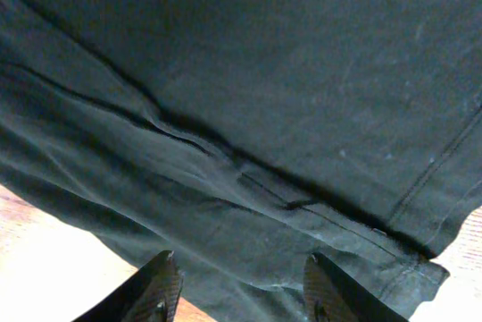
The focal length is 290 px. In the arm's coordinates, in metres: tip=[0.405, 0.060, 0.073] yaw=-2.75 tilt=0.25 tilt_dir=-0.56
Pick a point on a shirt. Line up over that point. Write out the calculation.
Shirt: at (252, 134)
Spot straight below the gripper: (260, 188)
Gap right in the picture ~ -0.006 m
Gap up in the picture ~ 0.033 m
Picture right, in the arm's axes = (cos(yaw), sin(yaw)) = (cos(-2.75), sin(-2.75)) = (-0.924, -0.382)
Picture up, in the arm's axes = (-sin(yaw), cos(yaw)) = (0.382, -0.924)
Move = gap right * picture right + gap up * picture up = -0.006 * (-0.924, -0.382) + 0.033 * (0.382, -0.924) = (0.018, -0.028) m
New position = tip + move = (0.405, 0.060) + (0.018, -0.028) = (0.423, 0.032) m
Length of the move = sqrt(0.018**2 + (-0.028)**2) = 0.033 m
Lined up before moving (within 0.02 m)? 0.033 >= 0.02, so no
